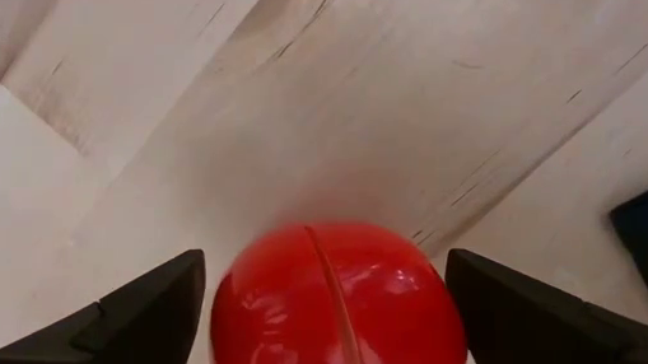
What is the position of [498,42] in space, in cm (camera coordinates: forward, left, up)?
(12.2, -4.9, 3.9)

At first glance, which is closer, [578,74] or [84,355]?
[84,355]

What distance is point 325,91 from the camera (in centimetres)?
12.6

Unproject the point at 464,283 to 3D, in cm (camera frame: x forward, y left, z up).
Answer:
(10.0, -3.3, -2.4)

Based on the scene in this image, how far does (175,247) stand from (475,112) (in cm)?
10.7

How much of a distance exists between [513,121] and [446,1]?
40mm

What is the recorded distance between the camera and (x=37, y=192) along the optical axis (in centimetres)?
13.6

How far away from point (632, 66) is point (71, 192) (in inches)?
6.98

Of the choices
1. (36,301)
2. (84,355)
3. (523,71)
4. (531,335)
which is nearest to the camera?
(84,355)

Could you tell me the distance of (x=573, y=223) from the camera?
13.4cm

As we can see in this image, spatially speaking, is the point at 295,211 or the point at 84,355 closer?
the point at 84,355

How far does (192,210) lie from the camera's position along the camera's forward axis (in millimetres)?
136

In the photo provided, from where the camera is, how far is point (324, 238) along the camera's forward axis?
0.093m

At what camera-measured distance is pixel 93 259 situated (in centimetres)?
14.2

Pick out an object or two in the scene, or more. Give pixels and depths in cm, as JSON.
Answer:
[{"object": "red ball-like fruit", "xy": [339, 323], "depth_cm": 8.2}]

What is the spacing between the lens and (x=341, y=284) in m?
0.085

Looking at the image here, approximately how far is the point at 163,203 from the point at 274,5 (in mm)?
72

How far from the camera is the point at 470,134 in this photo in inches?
5.03
